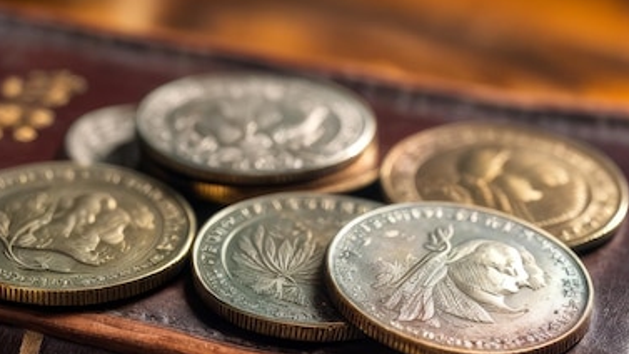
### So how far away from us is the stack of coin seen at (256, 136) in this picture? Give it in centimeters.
30.2 cm.

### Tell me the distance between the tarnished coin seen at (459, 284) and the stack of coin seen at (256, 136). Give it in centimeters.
4.3 cm.

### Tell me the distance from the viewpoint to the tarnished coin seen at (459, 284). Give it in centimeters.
27.1 cm.

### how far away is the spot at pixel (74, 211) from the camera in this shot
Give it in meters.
0.286 m.

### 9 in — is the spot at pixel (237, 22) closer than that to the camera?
No.

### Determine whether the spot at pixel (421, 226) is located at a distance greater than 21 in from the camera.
No.

